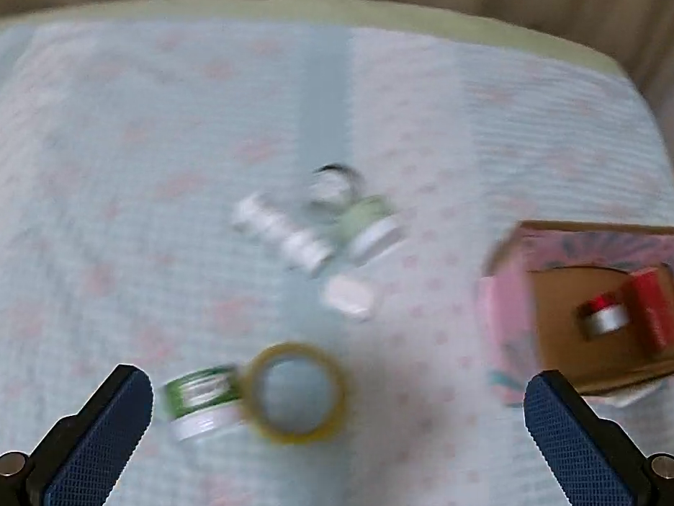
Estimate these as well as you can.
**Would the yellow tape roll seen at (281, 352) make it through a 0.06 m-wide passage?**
no

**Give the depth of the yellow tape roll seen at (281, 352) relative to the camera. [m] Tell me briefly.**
Around 0.44 m.

